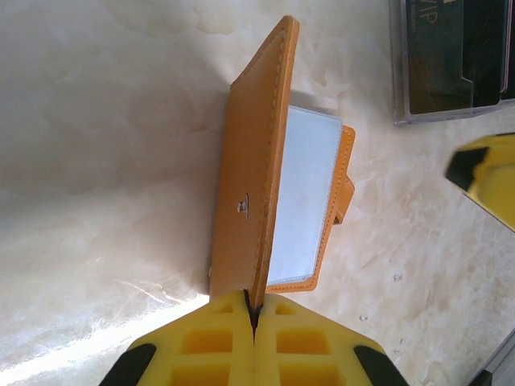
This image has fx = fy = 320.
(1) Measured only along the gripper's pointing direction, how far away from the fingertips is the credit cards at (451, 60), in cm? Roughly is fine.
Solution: 16 centimetres ahead.
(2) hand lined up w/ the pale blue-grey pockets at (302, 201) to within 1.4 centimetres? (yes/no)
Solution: No
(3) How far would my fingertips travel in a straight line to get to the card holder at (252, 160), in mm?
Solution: I estimate 46 millimetres.
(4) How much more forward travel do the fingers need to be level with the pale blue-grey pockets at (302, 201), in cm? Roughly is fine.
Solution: Close to 8 centimetres.
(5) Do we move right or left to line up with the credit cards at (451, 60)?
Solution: Right, judging by the image.
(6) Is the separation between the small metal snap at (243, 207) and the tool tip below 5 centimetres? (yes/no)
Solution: Yes
